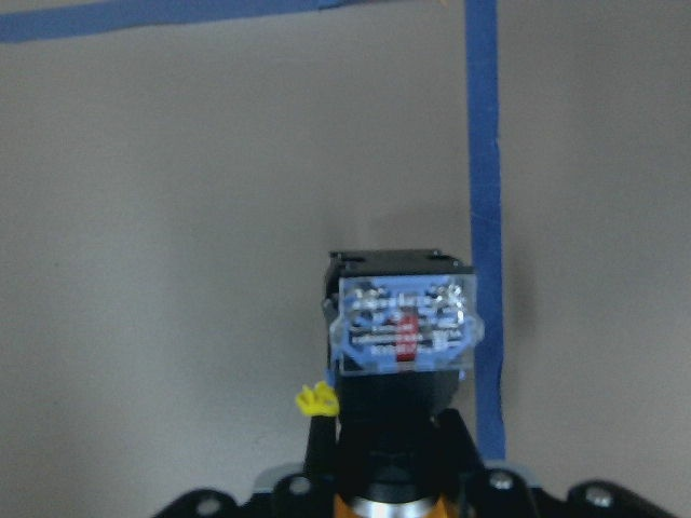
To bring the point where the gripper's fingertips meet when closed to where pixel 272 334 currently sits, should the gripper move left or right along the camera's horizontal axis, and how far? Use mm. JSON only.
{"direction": "left", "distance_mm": 38}

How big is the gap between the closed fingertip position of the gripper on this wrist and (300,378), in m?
0.04

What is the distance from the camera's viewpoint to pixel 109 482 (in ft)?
0.62

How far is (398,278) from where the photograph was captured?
5.20 inches

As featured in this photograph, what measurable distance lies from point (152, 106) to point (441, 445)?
0.14m

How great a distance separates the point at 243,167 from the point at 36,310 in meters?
0.09

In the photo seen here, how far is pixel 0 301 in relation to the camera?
18.1cm

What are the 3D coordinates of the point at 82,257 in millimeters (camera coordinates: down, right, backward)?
(-1, -93, -176)

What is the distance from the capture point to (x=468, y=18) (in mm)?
157

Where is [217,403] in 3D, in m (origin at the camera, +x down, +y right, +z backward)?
(0.051, -0.047, -0.181)

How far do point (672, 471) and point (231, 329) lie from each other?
0.16m

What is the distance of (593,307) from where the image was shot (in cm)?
16.7

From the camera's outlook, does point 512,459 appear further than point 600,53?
Yes

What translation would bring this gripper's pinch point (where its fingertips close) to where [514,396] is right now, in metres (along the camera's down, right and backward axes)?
(-0.011, 0.046, -0.013)

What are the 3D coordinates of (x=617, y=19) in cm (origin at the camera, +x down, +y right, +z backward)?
(-7.4, 8.3, -15.4)

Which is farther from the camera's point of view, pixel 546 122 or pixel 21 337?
pixel 21 337

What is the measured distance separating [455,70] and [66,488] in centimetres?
20.7

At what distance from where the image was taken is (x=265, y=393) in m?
0.18

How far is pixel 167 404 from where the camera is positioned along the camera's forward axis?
0.18 m

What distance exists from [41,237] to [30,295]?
0.02m

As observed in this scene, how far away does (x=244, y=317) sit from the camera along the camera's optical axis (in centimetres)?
17.6

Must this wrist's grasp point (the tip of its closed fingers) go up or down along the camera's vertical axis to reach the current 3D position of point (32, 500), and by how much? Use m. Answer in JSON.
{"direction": "down", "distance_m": 0.035}

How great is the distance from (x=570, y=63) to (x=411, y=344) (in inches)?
4.01

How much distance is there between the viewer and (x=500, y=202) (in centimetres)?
16.4
